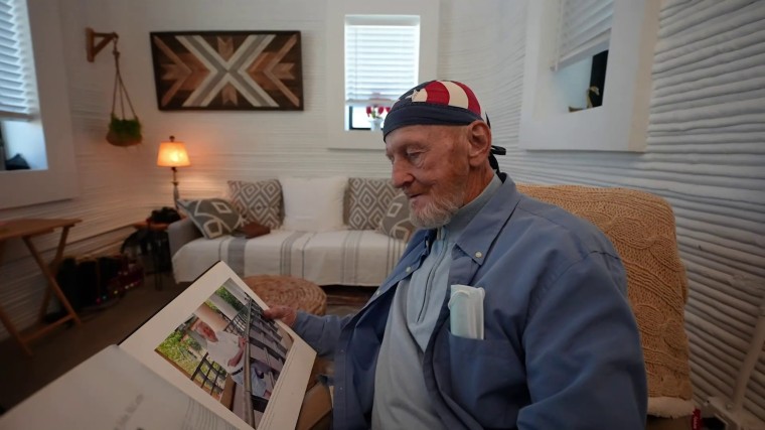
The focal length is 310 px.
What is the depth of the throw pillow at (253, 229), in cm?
254.7
